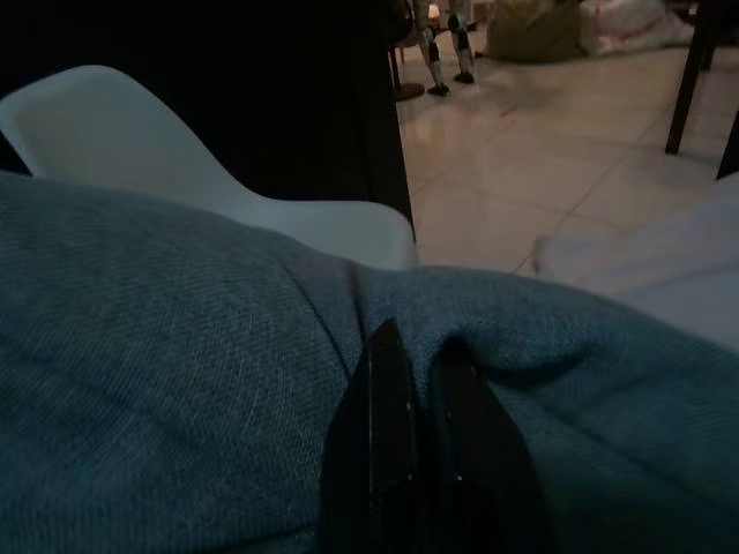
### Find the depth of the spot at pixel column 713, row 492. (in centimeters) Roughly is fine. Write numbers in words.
Nine centimetres

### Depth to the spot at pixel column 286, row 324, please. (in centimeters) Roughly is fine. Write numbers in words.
Ten centimetres

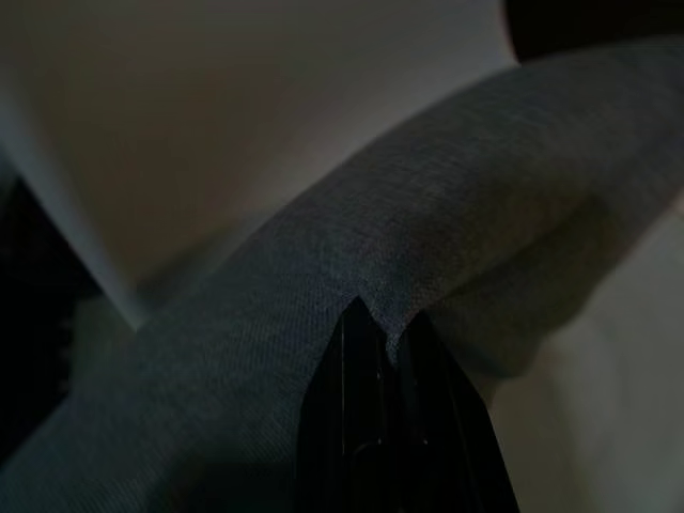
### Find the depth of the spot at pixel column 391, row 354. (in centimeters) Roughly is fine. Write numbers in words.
Nine centimetres

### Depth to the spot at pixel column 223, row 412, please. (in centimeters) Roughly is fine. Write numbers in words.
Ten centimetres

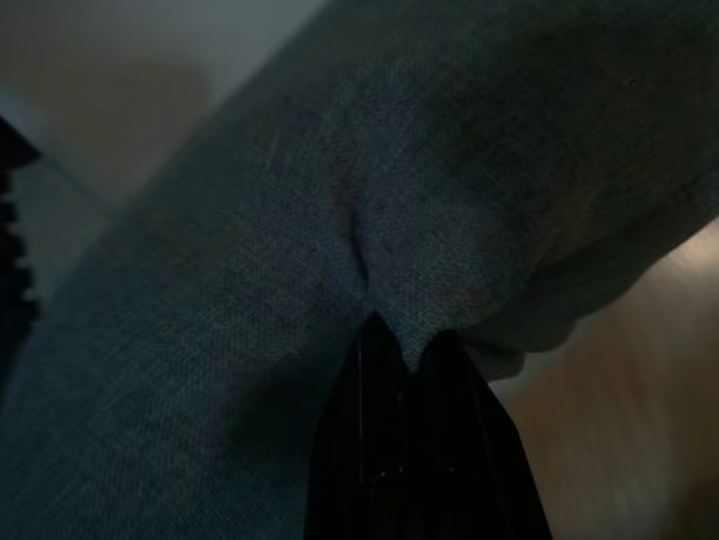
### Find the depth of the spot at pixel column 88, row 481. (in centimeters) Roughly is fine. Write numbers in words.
Ten centimetres

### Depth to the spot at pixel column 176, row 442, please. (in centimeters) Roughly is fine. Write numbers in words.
Ten centimetres

